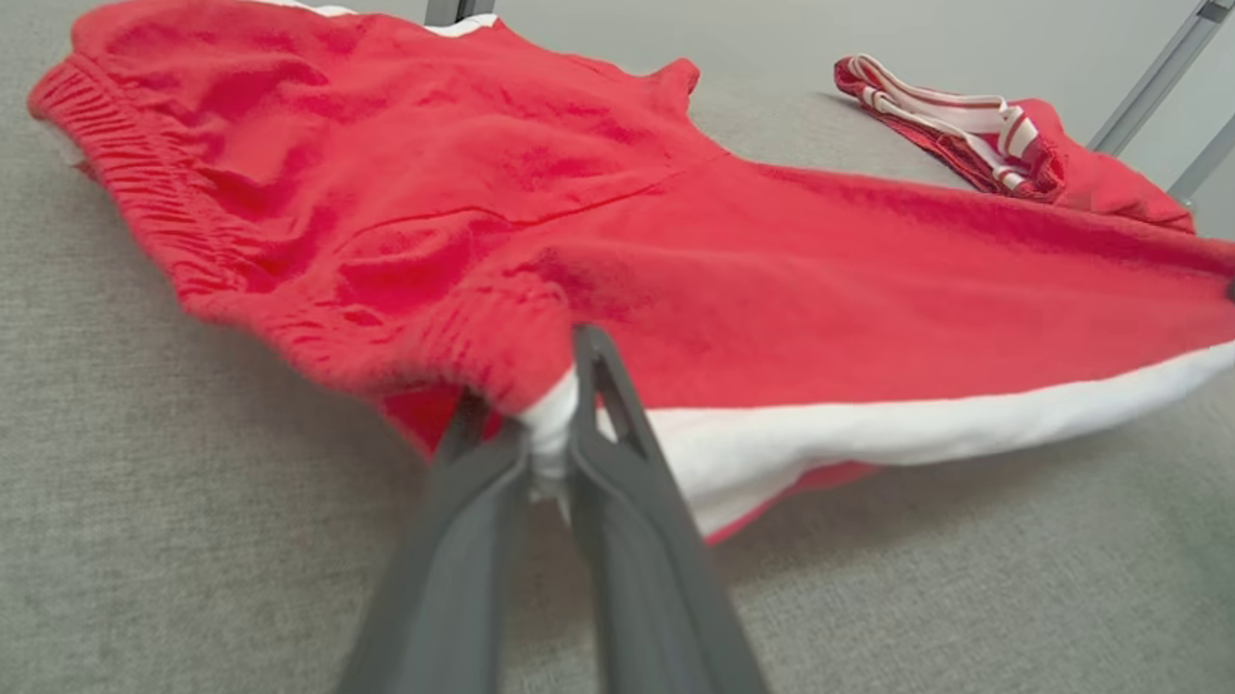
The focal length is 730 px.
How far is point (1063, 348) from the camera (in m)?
0.197
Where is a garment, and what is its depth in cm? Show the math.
Location: (412, 192)
Edges: (89, 170), (1174, 398)
Span in the image = sqrt((1174 - 89)^2 + (398 - 170)^2) = 1109 px
True span ≈ 28.7 cm
Depth = focal length * true span / span in the image = 730 * 28.7 / 1109 = 18.9 cm
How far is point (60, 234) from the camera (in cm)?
19.4
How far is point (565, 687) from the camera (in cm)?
14.9
